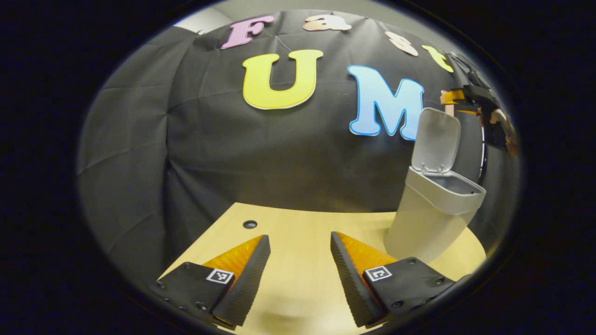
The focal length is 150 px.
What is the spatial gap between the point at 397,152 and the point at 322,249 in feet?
1.640

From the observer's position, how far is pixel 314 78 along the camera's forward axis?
47.4cm

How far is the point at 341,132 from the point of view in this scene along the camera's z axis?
1.703 ft

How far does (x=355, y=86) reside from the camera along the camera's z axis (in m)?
0.466

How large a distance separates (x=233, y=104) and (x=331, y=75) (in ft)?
1.396

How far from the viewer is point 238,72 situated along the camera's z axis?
19.31 inches

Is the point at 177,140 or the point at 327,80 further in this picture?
the point at 177,140

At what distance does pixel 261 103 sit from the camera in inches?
20.37

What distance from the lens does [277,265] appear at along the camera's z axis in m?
0.340

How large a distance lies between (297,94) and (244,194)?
529 mm

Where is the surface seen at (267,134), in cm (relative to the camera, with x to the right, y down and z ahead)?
(-12.0, -16.1, 55.2)

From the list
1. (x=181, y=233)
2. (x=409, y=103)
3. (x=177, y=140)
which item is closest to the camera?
(x=409, y=103)

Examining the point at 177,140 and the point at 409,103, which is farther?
the point at 177,140

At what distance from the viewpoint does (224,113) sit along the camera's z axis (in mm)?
544

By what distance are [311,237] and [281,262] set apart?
0.153 m

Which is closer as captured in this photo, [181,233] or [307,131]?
[307,131]

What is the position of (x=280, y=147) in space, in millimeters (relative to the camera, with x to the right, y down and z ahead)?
(-67, -105, 560)

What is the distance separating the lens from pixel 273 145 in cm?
56.1

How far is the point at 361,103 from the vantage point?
1.557 feet

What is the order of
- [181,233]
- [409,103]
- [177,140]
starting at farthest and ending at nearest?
[181,233] > [177,140] > [409,103]

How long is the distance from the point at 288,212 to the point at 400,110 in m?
0.686

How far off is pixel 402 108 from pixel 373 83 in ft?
0.551

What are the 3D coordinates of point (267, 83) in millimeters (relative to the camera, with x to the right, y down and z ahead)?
(-121, -404, 493)
